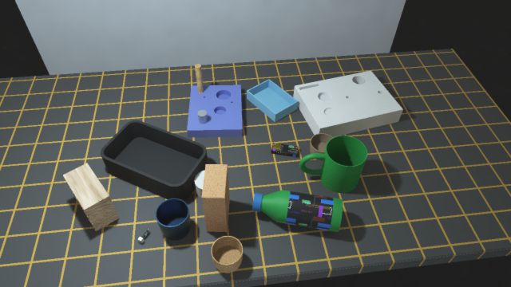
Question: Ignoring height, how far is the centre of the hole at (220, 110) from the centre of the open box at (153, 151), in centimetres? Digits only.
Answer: 17.4

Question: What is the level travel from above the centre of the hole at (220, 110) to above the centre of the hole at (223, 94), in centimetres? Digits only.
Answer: 4.9

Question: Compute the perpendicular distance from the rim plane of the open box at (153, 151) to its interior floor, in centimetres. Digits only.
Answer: 4.2

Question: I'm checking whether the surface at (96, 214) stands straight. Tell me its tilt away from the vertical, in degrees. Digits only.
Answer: 0

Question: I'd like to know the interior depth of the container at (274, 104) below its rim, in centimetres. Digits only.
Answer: 2.0

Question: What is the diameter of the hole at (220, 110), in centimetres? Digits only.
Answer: 2.5

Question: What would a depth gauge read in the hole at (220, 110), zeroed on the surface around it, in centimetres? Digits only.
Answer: 1.1

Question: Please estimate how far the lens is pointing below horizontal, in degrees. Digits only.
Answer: 48

